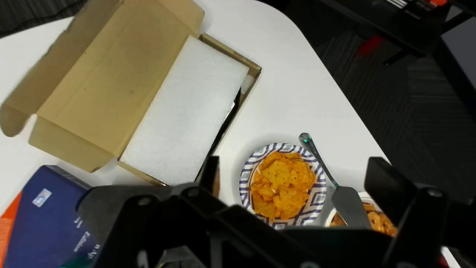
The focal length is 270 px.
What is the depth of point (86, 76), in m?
0.393
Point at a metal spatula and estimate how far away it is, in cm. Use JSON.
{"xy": [346, 198], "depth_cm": 43.4}
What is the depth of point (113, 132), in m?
0.402
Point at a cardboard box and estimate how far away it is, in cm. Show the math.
Pixel: (88, 88)
Edges: (5, 134), (200, 26)
Size in pixels = √((200 - 5)² + (134 - 26)²) = 223 px
True size ≈ 31.6 cm
Distance = focal length · true size / size in pixels = 270 · 31.6 / 223 = 38.3 cm
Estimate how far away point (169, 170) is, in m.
0.419
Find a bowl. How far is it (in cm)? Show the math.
Pixel: (306, 216)
Edges: (247, 160), (321, 209)
Size in pixels = √((321 - 247)² + (209 - 160)²) = 89 px
True size ≈ 14.7 cm
Distance = focal length · true size / size in pixels = 270 · 14.7 / 89 = 44.6 cm
